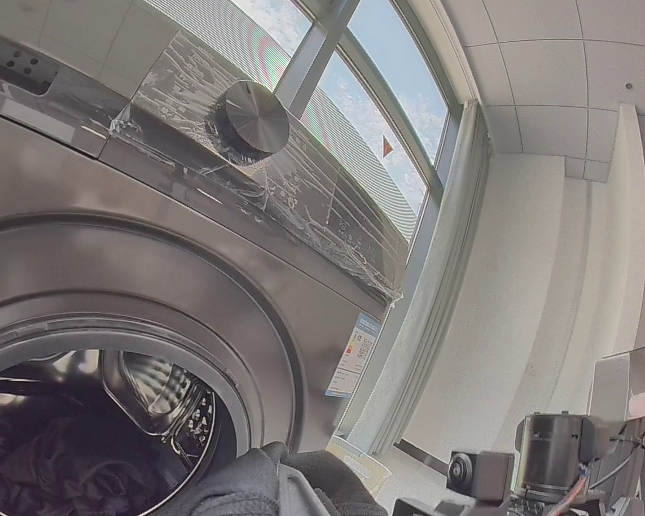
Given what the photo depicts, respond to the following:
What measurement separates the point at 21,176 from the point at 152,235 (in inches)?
3.56

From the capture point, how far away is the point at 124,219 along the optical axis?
158 millimetres

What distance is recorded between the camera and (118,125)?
145mm

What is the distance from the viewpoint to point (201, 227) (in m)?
0.196

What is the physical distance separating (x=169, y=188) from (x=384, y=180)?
69.20 inches

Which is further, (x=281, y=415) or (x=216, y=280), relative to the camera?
(x=281, y=415)

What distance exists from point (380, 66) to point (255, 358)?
1.829 meters

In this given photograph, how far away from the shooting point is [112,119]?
0.463ft

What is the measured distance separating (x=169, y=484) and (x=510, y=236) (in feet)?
9.115

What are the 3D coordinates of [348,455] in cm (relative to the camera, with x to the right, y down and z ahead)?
(11.1, 64.7, 84.3)

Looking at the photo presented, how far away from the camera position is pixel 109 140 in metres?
0.143

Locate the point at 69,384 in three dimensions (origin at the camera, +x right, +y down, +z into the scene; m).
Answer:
(-0.406, 0.193, 0.329)

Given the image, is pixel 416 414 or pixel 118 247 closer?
pixel 118 247

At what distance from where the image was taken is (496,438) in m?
1.829

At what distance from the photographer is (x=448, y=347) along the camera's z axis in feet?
7.532

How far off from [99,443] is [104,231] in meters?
0.314

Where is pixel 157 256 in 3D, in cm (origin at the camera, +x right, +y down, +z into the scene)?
(-11.2, -0.4, 18.2)

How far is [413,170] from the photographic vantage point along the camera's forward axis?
2.086 metres

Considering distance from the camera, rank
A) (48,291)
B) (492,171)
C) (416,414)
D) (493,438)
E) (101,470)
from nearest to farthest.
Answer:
1. (48,291)
2. (101,470)
3. (493,438)
4. (416,414)
5. (492,171)

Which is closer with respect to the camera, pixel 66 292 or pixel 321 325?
pixel 66 292

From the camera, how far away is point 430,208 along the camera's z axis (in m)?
2.280

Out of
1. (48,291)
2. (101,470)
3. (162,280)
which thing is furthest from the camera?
(101,470)

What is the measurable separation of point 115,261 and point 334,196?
204mm
